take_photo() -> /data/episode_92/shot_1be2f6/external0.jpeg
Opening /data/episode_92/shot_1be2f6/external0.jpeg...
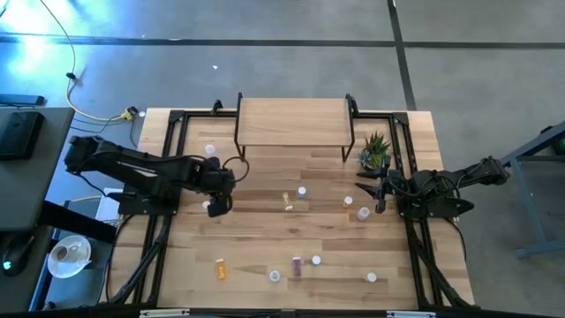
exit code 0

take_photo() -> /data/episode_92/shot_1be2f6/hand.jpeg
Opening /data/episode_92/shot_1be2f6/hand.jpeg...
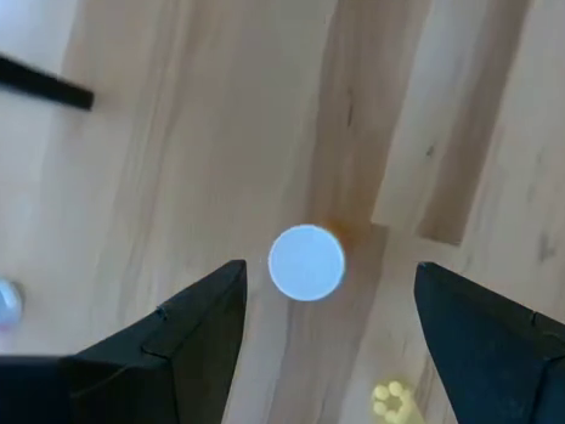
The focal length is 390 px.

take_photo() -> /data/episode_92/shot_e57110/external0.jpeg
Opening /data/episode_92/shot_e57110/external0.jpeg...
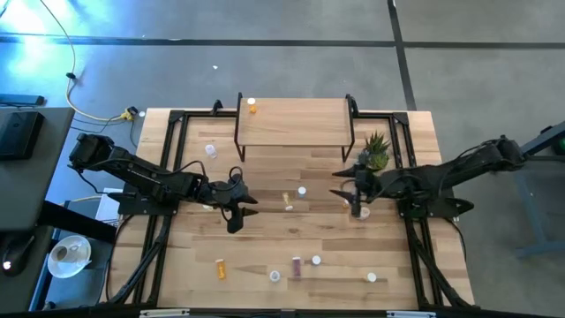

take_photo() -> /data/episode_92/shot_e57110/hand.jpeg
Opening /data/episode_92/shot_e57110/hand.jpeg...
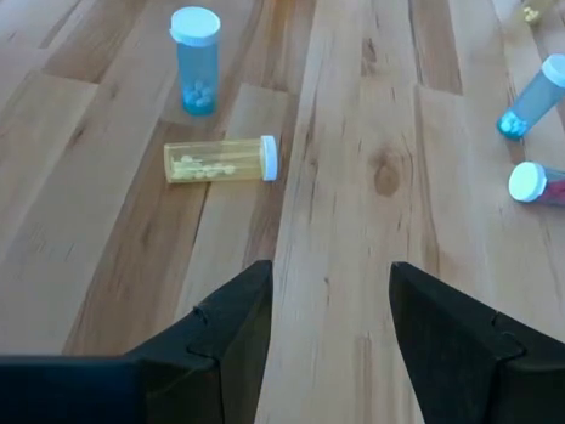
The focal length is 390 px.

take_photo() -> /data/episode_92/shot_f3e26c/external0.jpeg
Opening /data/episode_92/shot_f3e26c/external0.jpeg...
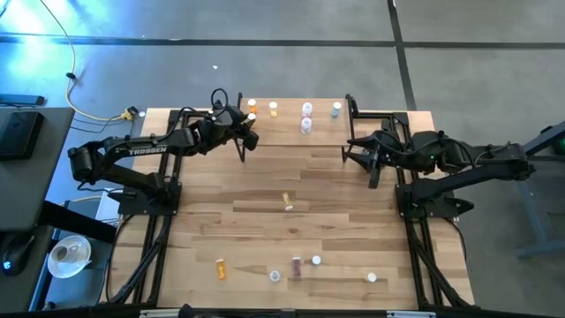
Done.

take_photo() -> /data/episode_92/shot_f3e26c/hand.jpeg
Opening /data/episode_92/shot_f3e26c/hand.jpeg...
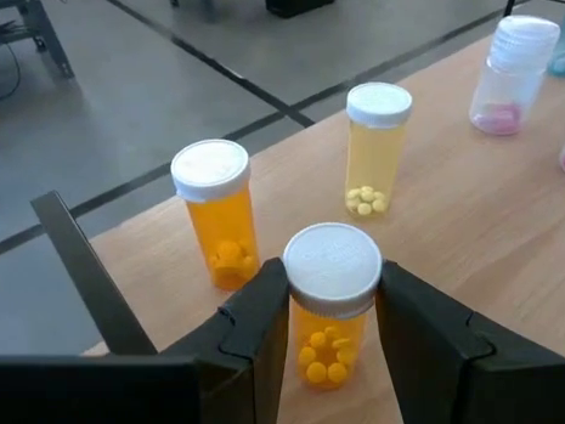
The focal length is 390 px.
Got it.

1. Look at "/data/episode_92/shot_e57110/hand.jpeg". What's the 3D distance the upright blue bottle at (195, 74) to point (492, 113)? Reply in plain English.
Approximately 0.237 meters.
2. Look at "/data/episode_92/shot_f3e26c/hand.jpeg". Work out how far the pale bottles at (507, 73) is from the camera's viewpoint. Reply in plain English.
Close to 0.220 meters.
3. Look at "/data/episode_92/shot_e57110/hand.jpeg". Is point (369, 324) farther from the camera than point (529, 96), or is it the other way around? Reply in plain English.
Point (529, 96).
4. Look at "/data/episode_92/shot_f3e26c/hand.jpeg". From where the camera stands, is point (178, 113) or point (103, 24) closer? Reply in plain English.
Point (178, 113) is closest.
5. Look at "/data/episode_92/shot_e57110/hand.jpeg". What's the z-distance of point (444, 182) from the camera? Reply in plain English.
It's 0.269 meters away.
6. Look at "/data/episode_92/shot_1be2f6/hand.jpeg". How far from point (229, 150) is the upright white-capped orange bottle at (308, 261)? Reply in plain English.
Approximately 0.093 meters.
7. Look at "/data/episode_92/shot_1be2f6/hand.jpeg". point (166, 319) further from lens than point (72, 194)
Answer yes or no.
No.
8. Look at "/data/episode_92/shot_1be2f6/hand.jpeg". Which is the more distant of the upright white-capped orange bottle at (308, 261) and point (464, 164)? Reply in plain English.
Point (464, 164).
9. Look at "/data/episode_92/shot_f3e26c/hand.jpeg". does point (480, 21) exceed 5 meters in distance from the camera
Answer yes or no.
No.
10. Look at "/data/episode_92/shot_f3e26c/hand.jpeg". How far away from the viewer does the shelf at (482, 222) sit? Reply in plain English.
It's about 0.189 meters away.
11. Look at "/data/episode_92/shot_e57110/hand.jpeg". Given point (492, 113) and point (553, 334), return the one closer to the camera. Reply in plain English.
Point (553, 334) is closer.
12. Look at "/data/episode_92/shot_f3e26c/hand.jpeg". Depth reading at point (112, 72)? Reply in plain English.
About 2.526 meters from the camera.
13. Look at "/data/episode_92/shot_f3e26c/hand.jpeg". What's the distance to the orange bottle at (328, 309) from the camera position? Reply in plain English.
Depth: 0.096 meters.
